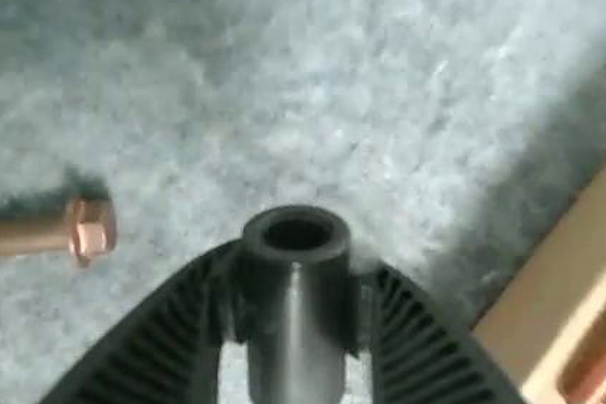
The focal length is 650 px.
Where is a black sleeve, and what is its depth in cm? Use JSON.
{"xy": [294, 335], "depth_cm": 11.7}
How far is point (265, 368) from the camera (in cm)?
12.1
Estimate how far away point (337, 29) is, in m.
0.193
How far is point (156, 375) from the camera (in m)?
0.090
